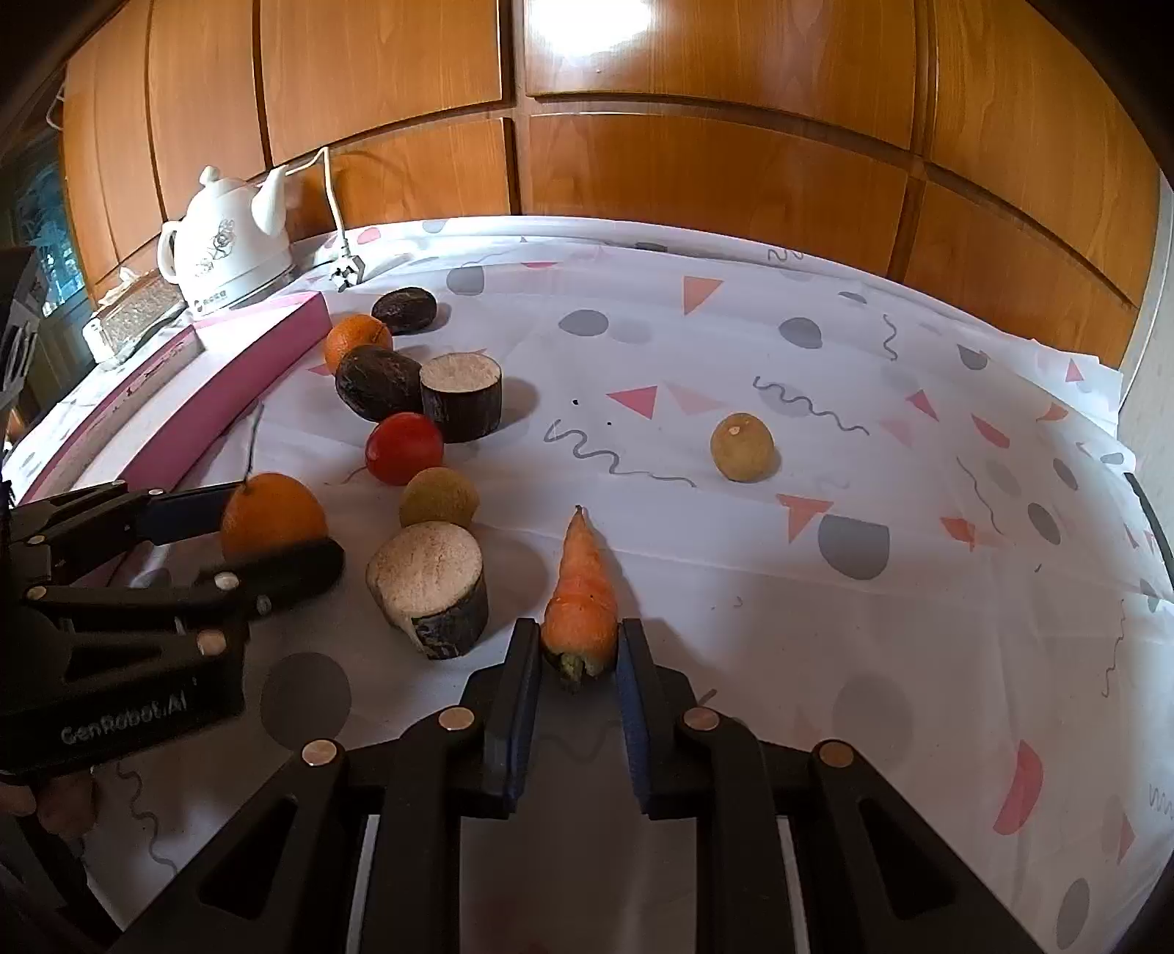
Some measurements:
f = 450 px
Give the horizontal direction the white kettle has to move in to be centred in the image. right
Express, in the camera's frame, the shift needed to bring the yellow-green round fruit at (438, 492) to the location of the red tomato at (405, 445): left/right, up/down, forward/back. left: 2.0 cm / up: 1.8 cm / forward: 1.9 cm
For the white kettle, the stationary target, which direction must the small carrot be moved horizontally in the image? left
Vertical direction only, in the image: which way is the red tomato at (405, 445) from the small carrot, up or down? up
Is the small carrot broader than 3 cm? no
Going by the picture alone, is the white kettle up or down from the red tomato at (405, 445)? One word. up
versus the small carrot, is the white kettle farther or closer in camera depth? farther
